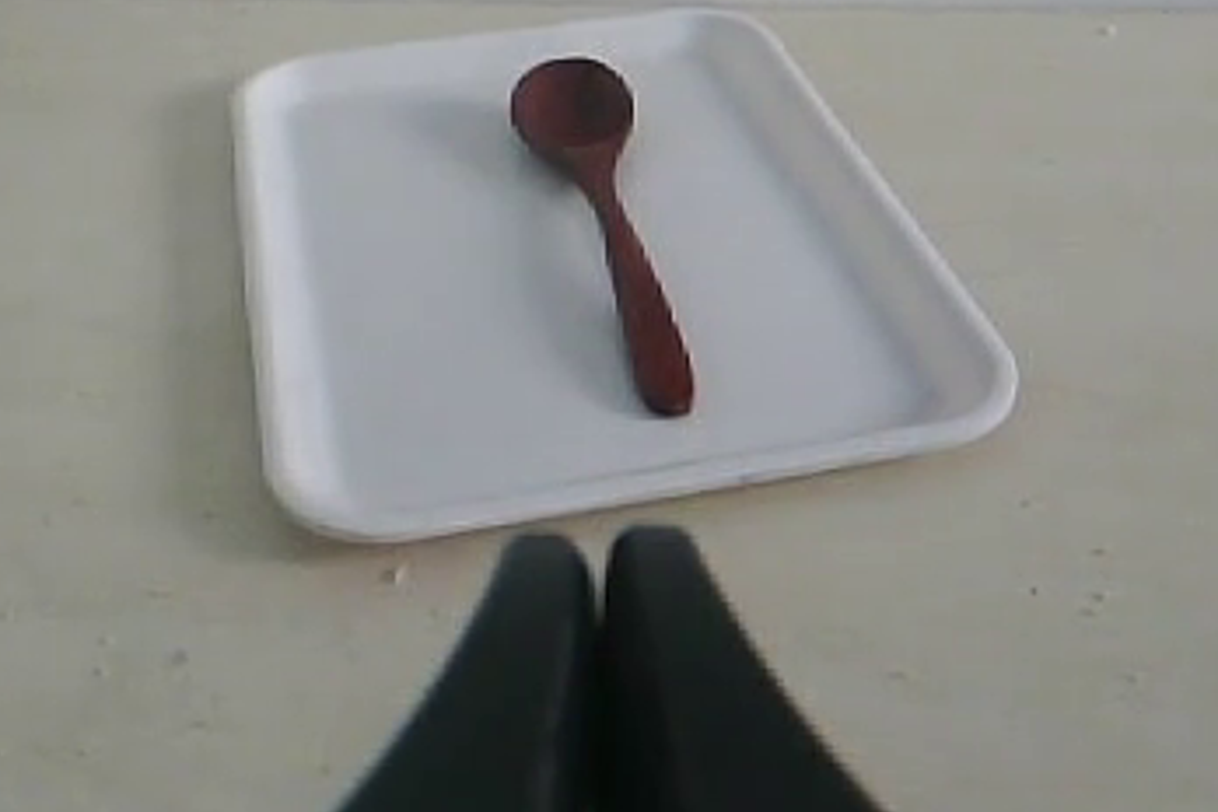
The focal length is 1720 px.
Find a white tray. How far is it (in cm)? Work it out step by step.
Position in the image: (432, 316)
Endpoints: (250, 313), (909, 219)
Size in the image = √((909 − 250)² + (313 − 219)²) = 666 px
True size ≈ 19.7 cm
Distance = focal length × true size / size in the image = 1720 × 19.7 / 666 = 50.9 cm
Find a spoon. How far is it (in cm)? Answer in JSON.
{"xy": [572, 106], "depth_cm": 57.3}
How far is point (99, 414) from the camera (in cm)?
46.3
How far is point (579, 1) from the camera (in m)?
0.683
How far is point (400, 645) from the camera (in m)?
0.389
